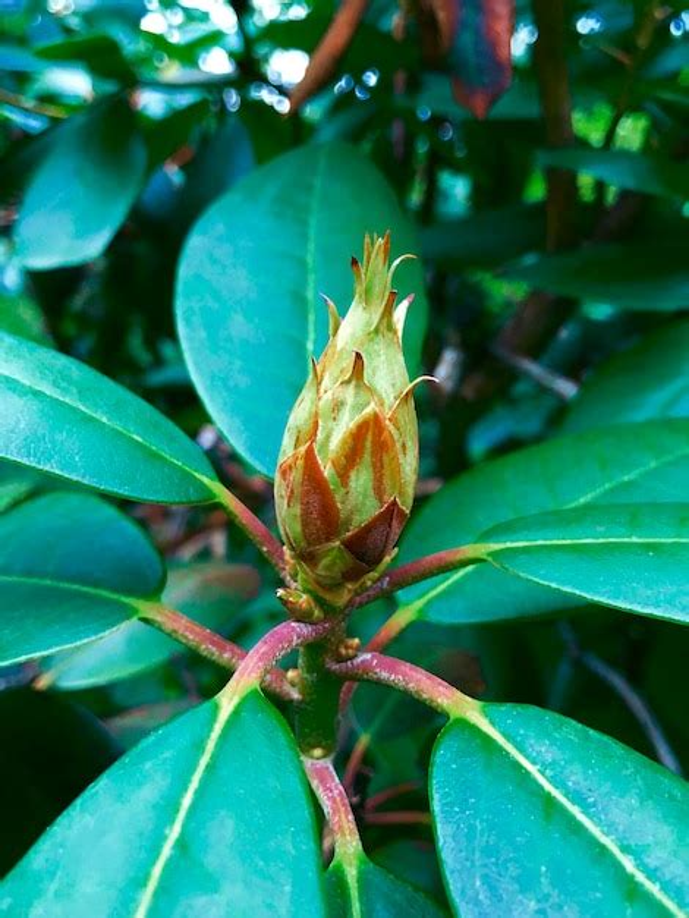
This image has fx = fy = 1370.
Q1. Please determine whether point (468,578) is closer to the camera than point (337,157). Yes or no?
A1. yes

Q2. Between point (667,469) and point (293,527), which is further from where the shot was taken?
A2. point (667,469)

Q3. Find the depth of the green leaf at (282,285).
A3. about 20.8 centimetres

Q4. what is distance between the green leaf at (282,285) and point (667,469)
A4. about 6.4 centimetres

